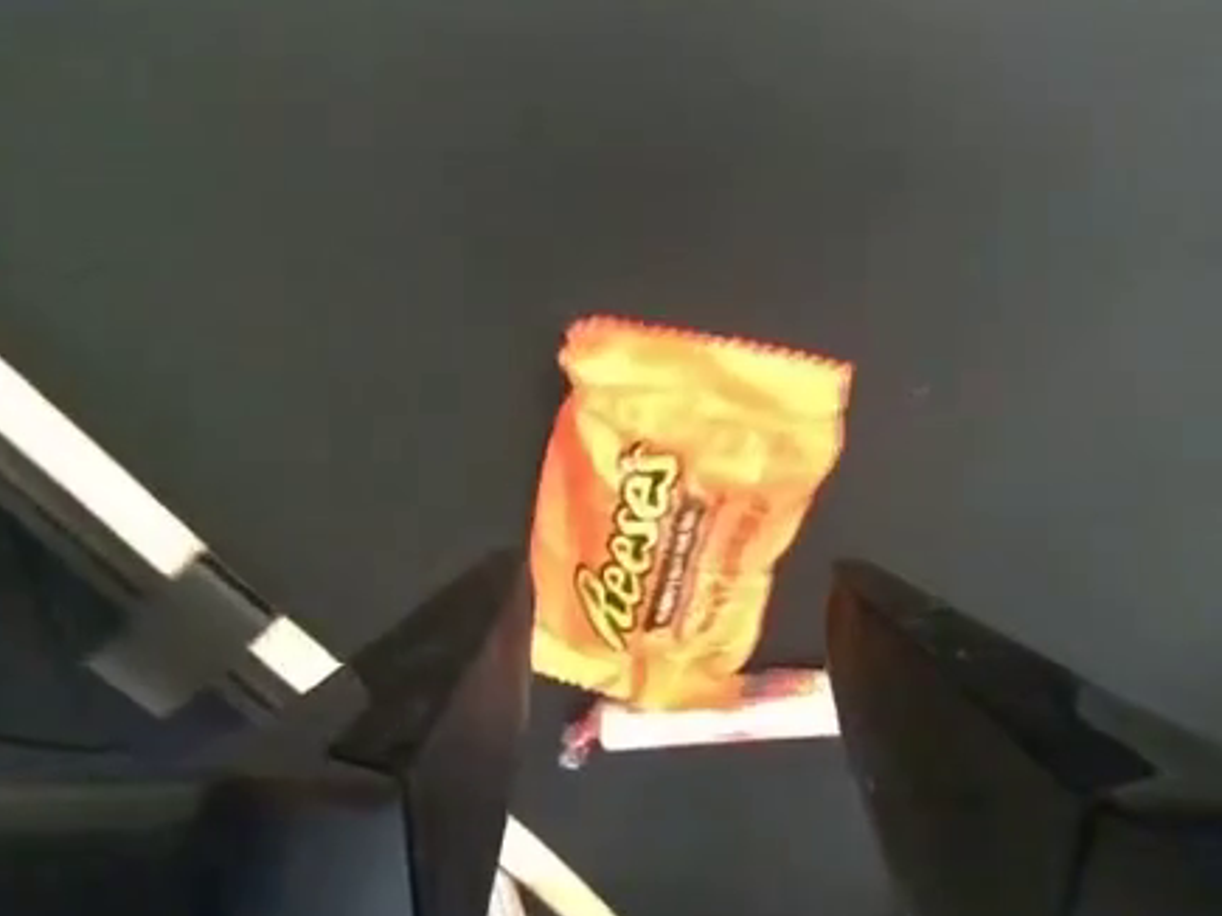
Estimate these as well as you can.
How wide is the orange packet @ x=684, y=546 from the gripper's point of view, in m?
0.05 meters
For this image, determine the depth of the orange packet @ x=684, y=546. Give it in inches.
7 inches
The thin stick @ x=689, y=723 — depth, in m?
0.20 meters
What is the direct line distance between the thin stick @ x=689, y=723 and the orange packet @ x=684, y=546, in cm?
5 centimeters
